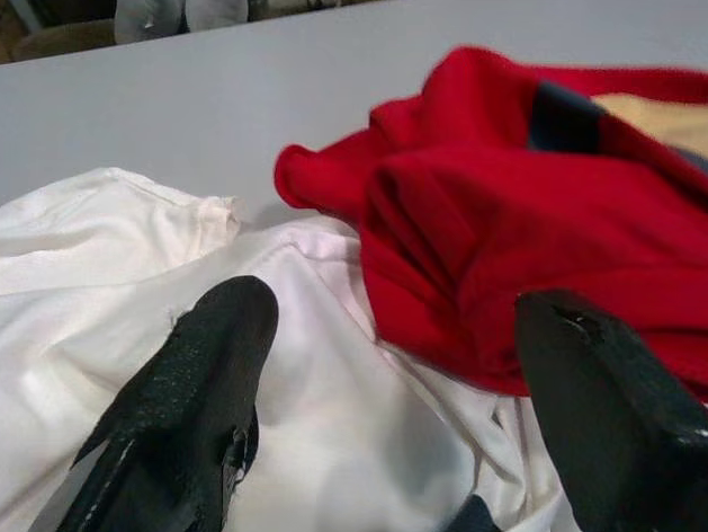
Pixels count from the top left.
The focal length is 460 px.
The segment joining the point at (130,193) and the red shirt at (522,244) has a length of 24cm.
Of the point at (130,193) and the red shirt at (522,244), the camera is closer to the red shirt at (522,244).
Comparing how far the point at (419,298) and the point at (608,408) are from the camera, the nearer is the point at (608,408).
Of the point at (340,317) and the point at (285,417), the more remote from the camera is the point at (340,317).
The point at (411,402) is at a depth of 14cm.
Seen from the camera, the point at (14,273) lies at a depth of 23cm.
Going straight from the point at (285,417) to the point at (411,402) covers 4cm.
